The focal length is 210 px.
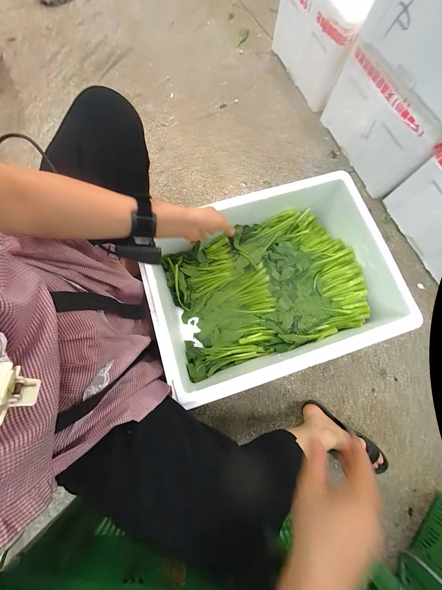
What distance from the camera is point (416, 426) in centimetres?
62.3

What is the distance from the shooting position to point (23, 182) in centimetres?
23.1

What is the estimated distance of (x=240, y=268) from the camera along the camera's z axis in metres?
0.58

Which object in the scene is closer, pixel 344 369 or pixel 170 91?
pixel 344 369

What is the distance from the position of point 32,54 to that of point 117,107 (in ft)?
3.83

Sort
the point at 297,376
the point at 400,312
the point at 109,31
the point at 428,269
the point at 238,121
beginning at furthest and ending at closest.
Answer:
the point at 109,31 → the point at 238,121 → the point at 428,269 → the point at 297,376 → the point at 400,312

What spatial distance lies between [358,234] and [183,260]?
476 mm

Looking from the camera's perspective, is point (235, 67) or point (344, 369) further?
point (235, 67)

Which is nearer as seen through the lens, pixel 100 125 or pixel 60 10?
pixel 100 125

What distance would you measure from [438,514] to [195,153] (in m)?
1.36

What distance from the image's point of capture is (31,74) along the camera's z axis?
897mm

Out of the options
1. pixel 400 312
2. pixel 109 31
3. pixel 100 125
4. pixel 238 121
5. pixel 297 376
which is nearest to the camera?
pixel 100 125

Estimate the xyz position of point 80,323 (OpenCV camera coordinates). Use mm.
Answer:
(-191, 38, 280)

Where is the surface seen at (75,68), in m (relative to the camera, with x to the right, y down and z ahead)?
(-0.634, -0.992, 0.902)

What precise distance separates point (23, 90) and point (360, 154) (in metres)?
1.38

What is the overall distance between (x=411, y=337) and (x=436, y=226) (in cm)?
36.2

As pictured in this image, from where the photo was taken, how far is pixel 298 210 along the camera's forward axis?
1.952ft

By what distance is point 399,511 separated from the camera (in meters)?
0.58

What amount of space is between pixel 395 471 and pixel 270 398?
15.78 inches

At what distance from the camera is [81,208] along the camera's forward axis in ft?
0.88

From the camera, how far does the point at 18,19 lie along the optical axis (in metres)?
1.00

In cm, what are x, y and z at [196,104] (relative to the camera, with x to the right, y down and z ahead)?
(-10.7, -81.5, 88.3)

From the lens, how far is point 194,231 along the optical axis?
0.36m
